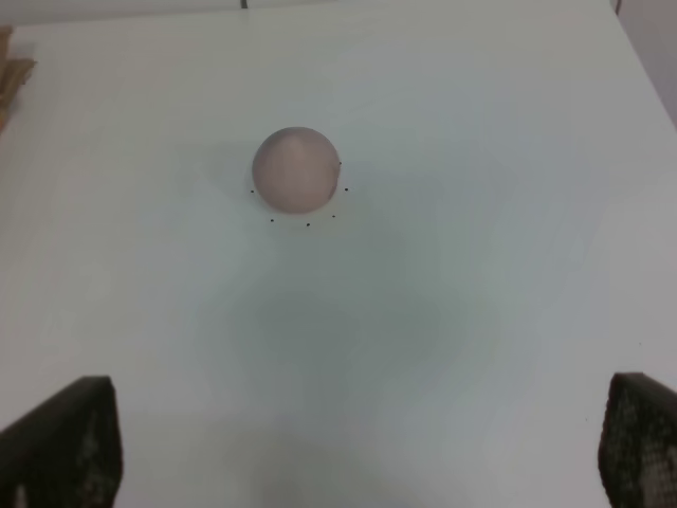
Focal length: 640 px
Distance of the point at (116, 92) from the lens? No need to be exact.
about 61 cm
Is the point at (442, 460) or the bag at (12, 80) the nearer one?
the point at (442, 460)
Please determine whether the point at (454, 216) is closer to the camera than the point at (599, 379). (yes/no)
no
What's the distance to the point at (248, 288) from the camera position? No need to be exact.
about 46 cm
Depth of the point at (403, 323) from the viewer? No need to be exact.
about 44 cm
